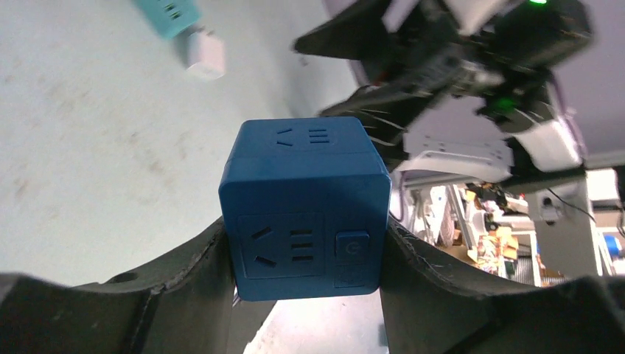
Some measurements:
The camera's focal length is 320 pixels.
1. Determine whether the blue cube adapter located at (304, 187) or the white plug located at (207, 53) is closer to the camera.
blue cube adapter
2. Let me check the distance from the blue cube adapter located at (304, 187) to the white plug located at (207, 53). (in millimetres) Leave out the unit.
345
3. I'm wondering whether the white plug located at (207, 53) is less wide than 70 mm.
yes
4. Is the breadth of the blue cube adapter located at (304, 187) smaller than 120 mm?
yes
